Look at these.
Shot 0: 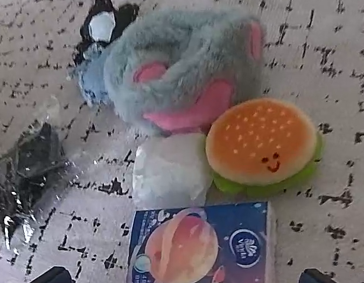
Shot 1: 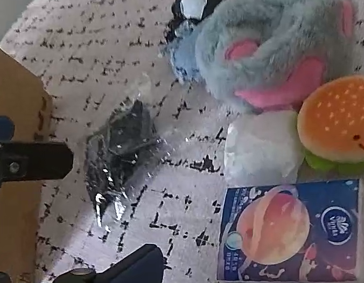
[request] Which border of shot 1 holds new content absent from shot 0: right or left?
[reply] Left.
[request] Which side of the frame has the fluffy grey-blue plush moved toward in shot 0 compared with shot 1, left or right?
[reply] Left.
